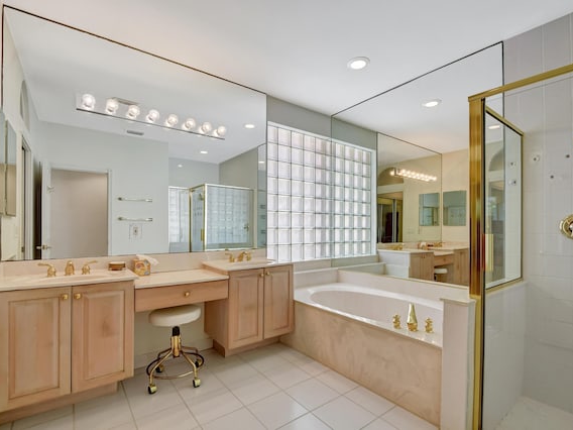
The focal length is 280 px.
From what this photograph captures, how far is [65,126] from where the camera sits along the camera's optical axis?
2181mm

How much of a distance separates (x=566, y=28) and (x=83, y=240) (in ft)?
12.5

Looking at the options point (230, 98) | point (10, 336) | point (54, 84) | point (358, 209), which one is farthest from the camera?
point (358, 209)

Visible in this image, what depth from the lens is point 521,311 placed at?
1.83m

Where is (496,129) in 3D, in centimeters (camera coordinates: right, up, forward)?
(133, 54, 177)

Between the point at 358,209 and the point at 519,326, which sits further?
the point at 358,209

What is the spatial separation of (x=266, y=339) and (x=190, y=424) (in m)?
1.17

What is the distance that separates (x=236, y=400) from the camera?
1991 millimetres

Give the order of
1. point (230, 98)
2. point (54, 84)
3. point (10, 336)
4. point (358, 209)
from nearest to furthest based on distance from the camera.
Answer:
point (10, 336) < point (54, 84) < point (230, 98) < point (358, 209)

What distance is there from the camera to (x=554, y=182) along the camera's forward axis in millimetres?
1780

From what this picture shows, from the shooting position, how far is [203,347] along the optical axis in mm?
2775

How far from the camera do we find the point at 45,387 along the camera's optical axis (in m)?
1.69

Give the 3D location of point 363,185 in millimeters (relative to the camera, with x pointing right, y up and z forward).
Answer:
(925, 356, 3383)

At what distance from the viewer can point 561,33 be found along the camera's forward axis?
1933 mm

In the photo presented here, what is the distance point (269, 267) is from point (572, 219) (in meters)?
2.19

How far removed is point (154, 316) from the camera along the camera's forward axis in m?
2.15

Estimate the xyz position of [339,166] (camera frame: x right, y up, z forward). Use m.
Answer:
(0.67, 0.62, 3.58)

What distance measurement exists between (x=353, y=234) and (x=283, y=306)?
1326mm

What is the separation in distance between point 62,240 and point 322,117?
2.95 m

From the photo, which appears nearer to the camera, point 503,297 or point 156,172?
point 503,297

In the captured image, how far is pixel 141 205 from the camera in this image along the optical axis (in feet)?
8.09

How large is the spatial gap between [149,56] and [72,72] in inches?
23.4
